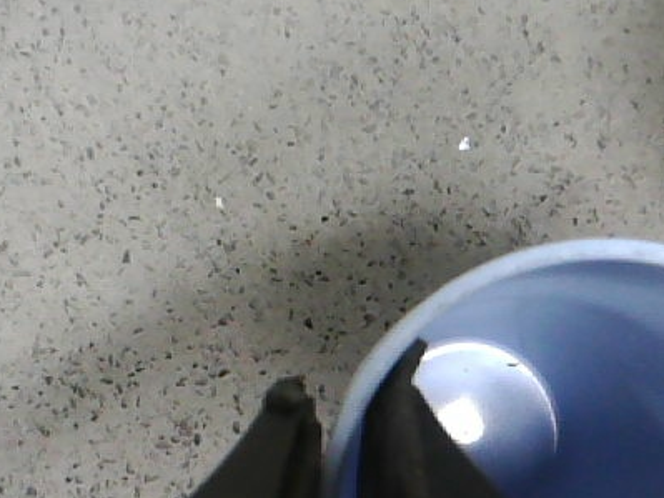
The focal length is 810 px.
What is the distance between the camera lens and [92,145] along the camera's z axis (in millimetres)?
231

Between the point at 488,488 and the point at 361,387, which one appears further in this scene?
the point at 361,387

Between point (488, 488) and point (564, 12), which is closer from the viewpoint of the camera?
point (488, 488)

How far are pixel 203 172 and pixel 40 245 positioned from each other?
0.048 metres

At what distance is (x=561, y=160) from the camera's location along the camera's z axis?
22.7 cm

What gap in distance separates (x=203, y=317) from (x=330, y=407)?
4.2cm

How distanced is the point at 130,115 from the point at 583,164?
0.418ft

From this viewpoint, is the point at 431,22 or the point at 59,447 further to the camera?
the point at 431,22

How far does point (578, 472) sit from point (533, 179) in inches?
3.35

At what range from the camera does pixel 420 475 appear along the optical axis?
8.8 centimetres

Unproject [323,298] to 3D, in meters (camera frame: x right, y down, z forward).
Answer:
(-0.002, 0.014, 0.221)

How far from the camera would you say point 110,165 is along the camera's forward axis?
230mm

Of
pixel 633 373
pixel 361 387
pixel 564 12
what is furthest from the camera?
pixel 564 12

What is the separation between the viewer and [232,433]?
0.215 m

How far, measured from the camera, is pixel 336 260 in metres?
0.223

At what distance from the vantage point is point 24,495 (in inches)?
8.38

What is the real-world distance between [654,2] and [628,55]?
0.060ft

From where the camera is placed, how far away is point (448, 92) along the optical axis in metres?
0.232

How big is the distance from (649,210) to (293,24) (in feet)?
0.372

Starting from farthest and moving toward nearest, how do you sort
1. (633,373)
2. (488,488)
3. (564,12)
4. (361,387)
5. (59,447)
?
(564,12), (59,447), (633,373), (361,387), (488,488)

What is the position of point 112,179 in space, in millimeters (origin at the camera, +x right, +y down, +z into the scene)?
(-61, -19, 229)

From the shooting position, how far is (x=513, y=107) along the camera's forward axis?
23.0 centimetres

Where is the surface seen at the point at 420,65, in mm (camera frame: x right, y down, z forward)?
(25, -52, 234)
